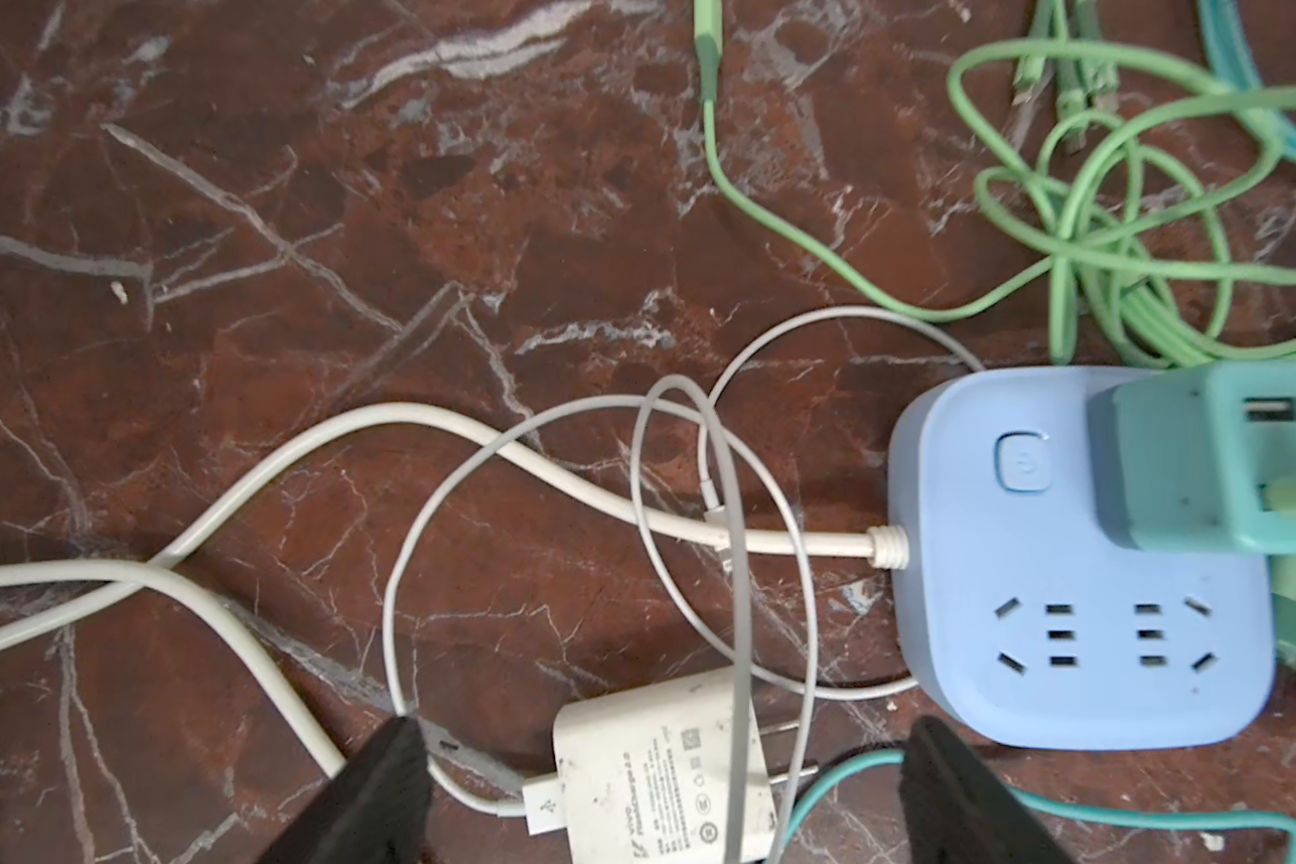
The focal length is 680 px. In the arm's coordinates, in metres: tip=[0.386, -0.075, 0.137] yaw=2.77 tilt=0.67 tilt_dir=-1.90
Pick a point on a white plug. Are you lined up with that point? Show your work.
White plug: pixel (638, 784)
Spot straight below the gripper: (670, 623)
Offset right in the picture ≈ -0.008 m
Offset up in the picture ≈ -0.037 m
Picture right, in the arm's axes = (cos(yaw), sin(yaw)) = (cos(2.77), sin(2.77)) = (-0.932, 0.363)
Picture up, in the arm's axes = (-sin(yaw), cos(yaw)) = (-0.363, -0.932)
Move = offset right × picture right + offset up × picture up = -0.008 × (-0.932, 0.363) + (-0.037) × (-0.363, -0.932) = (0.021, 0.032) m
Target = tip + move = (0.386, -0.075) + (0.021, 0.032) = (0.407, -0.043) m
Distance to move = √(0.021² + 0.032²) = 0.038 m
Lined up (within 0.02 m)? 0.038 ≥ 0.02, so no
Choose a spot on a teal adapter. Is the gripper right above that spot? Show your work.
Teal adapter: pixel (1222, 428)
Spot straight below the gripper: (670, 623)
Offset right in the picture ≈ 0.124 m
Offset up in the picture ≈ 0.050 m
Picture right, in the arm's axes = (cos(yaw), sin(yaw)) = (cos(2.77), sin(2.77)) = (-0.932, 0.363)
Picture up, in the arm's axes = (-sin(yaw), cos(yaw)) = (-0.363, -0.932)
Move = offset right × picture right + offset up × picture up = 0.124 × (-0.932, 0.363) + 0.050 × (-0.363, -0.932) = (-0.134, -0.002) m
Target = tip + move = (0.386, -0.075) + (-0.134, -0.002) = (0.252, -0.077) m
Distance to move = √((-0.134)² + (-0.002)²) = 0.134 m
Lined up (within 0.02 m)? 0.134 ≥ 0.02, so no
